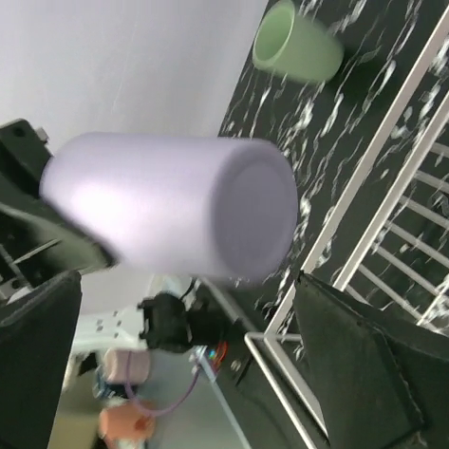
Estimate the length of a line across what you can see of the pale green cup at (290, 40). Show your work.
True span ≈ 12.2 cm
Endpoints: (258, 28), (342, 60)
Apparent span = √((342 − 258)² + (60 − 28)²) = 90 px
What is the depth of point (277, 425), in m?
0.500
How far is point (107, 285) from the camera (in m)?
0.913
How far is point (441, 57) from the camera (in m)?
0.384
